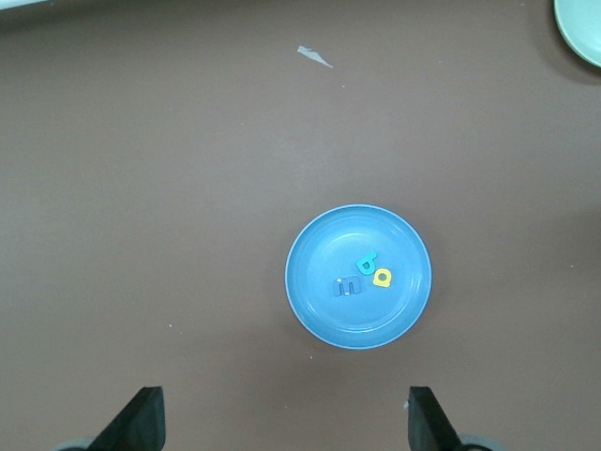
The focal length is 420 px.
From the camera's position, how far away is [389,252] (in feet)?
1.872

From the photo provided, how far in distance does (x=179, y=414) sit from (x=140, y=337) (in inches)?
4.85

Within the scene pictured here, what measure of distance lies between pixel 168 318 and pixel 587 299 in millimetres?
594

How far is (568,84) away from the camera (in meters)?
0.564

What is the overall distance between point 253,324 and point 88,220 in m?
0.277

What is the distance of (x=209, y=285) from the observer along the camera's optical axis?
0.589m

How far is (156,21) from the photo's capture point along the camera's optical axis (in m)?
0.590

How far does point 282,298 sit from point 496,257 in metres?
0.306

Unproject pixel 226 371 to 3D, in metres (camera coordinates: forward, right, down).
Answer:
(0.589, -0.105, 0.208)

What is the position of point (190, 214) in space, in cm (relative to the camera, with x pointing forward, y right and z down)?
(59.0, -15.5, -1.5)

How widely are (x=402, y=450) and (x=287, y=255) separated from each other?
0.325 metres

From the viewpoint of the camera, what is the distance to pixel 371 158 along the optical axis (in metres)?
0.578

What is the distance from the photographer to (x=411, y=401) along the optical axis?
14.0 centimetres

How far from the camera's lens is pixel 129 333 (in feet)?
1.953

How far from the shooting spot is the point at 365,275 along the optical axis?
1.877 feet

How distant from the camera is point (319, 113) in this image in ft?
1.904

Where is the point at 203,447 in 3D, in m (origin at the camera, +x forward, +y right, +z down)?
(0.592, -0.141, 0.321)

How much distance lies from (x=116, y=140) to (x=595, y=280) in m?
0.702
